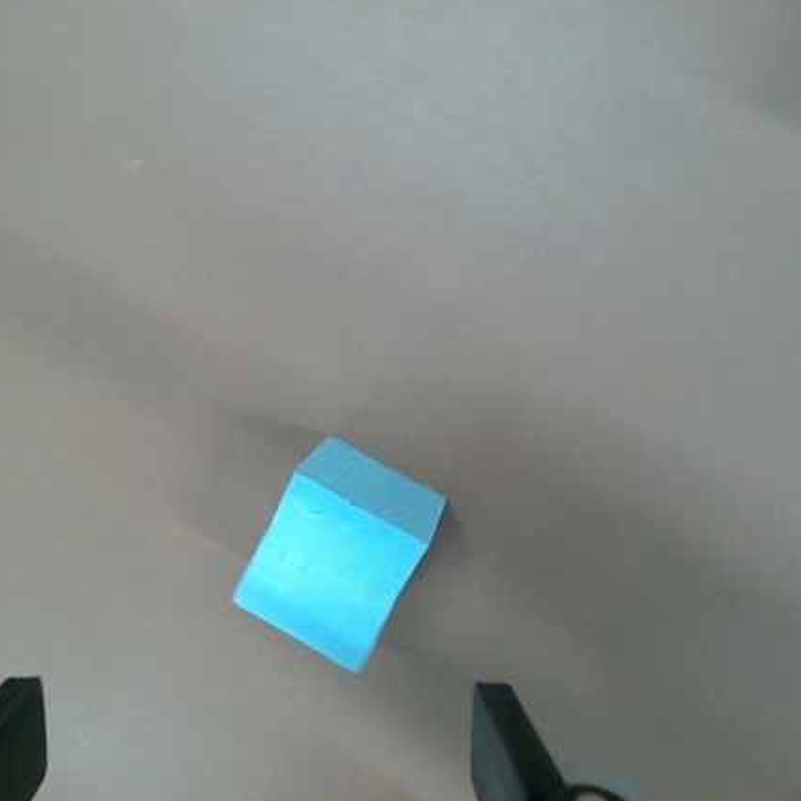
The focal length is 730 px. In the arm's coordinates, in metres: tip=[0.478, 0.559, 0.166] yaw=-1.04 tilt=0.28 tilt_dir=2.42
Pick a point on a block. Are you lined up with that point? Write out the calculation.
Block: pixel (352, 529)
Where the gripper would land: (363, 532)
Offset right in the image: about -0.004 m
Offset up in the image: about 0.001 m
Image right, in the arm's axes = (cos(yaw), sin(yaw)) = (cos(-1.04), sin(-1.04)) = (0.506, -0.862)
Image up, in the arm's axes = (-sin(yaw), cos(yaw)) = (0.862, 0.506)
Move = offset right * image right + offset up * image up = -0.004 * (0.506, -0.862) + 0.001 * (0.862, 0.506) = (-0.001, 0.004) m
Target = tip + move = (0.478, 0.559) + (-0.001, 0.004) = (0.477, 0.563) m
Distance to move = sqrt((-0.001)^2 + 0.004^2) = 0.004 m
Lined up (within 0.02 m)? 0.004 < 0.02, so yes
